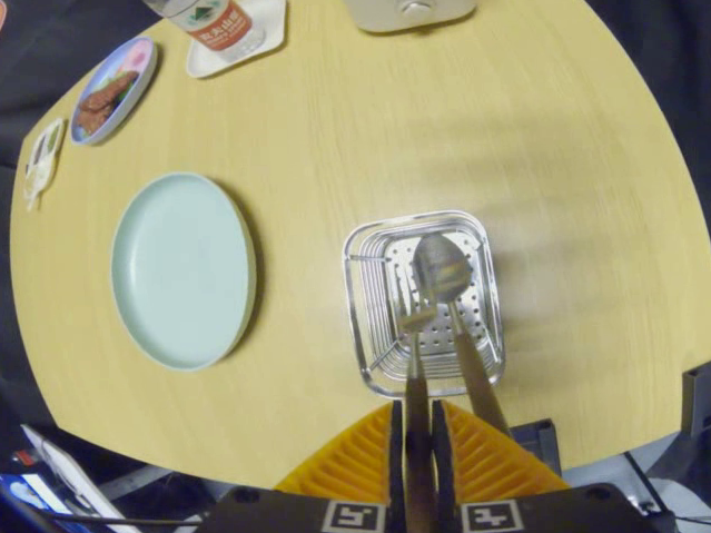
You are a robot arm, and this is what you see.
pixel column 487, row 346 camera depth (cm): 25.8
pixel column 211, row 407 camera depth (cm): 33.7
pixel column 410, row 303 camera depth (cm): 27.5
pixel column 394, row 89 camera depth (cm): 28.3
pixel column 586, row 76 camera depth (cm): 23.1
